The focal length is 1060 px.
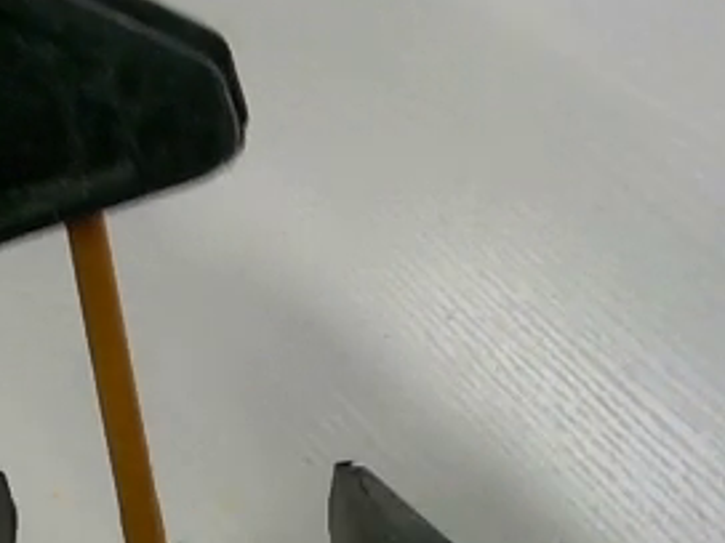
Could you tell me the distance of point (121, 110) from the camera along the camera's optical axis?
114mm

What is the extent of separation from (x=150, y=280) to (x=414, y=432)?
120 mm

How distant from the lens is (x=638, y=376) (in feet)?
1.026

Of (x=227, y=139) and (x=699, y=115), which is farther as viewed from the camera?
(x=699, y=115)

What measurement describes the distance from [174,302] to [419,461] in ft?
0.366

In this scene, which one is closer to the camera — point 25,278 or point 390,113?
point 390,113

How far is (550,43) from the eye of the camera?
361 millimetres

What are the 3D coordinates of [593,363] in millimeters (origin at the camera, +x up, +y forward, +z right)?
(-27, 319, 66)

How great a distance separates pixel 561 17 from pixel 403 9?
56mm

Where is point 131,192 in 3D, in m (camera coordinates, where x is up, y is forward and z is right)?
(0.009, 0.117, -0.026)

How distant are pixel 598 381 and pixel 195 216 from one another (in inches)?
6.19

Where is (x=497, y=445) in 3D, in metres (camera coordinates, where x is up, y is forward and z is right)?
(-0.052, 0.320, 0.039)

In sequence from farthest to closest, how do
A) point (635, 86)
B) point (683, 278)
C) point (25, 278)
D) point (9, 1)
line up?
point (25, 278) > point (635, 86) > point (683, 278) > point (9, 1)

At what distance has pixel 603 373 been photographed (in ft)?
1.038

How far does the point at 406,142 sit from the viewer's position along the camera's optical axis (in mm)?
368

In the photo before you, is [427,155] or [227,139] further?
[427,155]

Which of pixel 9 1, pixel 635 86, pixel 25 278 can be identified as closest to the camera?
pixel 9 1

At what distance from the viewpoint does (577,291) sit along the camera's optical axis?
12.92 inches

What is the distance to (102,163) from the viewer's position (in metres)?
0.116

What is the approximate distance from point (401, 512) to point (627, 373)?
20.5 cm

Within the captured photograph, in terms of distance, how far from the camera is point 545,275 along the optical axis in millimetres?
333

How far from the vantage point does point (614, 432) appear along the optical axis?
1.015 ft
